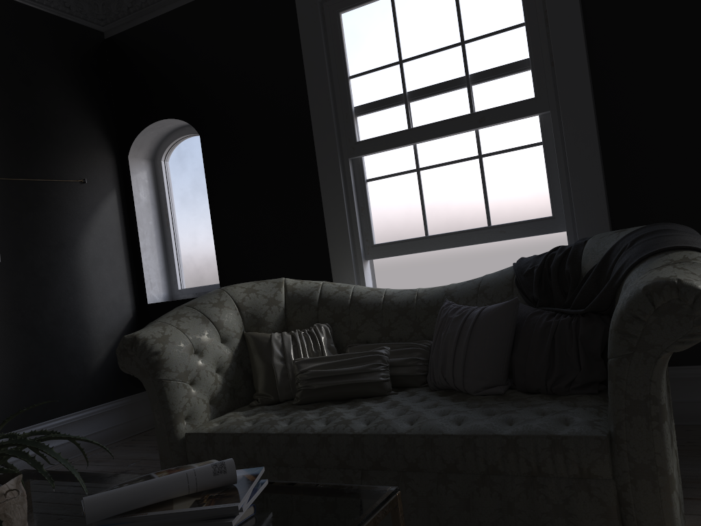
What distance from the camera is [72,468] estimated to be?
1210mm

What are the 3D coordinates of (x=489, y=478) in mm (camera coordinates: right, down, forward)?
(531, 775, 2315)

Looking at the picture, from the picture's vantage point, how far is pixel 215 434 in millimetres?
2954

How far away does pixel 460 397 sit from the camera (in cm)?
288

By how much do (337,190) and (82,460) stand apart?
2.74 metres

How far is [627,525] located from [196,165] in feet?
14.7

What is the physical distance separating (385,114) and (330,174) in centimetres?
56

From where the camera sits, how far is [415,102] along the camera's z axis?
13.1ft

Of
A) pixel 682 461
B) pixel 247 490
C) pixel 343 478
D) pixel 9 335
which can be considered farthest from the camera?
pixel 9 335

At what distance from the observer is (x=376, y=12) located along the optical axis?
4095 millimetres

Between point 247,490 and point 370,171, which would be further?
point 370,171

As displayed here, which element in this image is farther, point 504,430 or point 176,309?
point 176,309

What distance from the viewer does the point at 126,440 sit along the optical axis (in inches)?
196

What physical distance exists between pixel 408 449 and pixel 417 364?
32.6 inches

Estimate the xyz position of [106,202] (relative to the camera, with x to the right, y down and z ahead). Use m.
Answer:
(-2.09, -0.62, 5.19)

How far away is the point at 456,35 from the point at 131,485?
3.43 m

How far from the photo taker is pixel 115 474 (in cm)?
192

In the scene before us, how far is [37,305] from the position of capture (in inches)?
178

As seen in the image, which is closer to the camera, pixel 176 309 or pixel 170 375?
pixel 170 375

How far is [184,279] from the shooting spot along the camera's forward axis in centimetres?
558

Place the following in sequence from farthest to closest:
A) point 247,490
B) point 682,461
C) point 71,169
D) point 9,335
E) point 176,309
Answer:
point 71,169
point 9,335
point 176,309
point 682,461
point 247,490

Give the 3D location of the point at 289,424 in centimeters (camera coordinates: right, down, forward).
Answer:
(-29, 71, 289)

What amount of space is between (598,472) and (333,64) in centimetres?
318
